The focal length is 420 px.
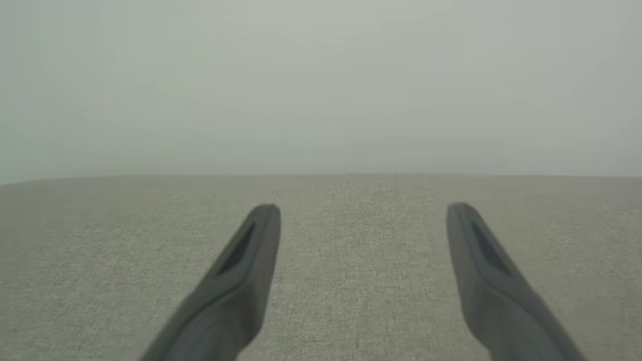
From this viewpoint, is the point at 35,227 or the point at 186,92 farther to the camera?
the point at 186,92

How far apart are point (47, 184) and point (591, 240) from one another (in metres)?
0.526

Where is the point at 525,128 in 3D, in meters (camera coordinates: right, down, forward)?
(0.296, -0.076, 0.581)

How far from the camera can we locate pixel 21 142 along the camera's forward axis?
0.664 metres

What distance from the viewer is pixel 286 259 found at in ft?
1.040

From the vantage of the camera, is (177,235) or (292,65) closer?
(177,235)

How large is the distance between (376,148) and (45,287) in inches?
16.62

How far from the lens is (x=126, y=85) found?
23.87 inches

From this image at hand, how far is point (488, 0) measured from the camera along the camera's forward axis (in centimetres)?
51.0

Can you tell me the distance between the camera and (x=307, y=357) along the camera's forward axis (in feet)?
0.788

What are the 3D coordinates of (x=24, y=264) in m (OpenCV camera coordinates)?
(-0.217, 0.062, 0.335)

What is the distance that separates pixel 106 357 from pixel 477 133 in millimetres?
513

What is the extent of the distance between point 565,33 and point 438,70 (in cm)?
17.3

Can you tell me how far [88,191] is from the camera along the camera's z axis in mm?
446

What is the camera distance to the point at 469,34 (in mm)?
530

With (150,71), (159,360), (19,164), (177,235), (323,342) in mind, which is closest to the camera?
(159,360)

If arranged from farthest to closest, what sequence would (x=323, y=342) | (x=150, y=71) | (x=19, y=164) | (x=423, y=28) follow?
(x=19, y=164) > (x=150, y=71) > (x=423, y=28) > (x=323, y=342)

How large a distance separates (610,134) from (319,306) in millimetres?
543

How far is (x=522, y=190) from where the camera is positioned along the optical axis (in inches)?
15.84

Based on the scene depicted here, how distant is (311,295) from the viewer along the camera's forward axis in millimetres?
282

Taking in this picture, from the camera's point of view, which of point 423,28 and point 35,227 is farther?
point 423,28

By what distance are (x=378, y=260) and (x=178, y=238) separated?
0.160m

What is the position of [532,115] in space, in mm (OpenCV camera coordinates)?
(301, -93, 571)
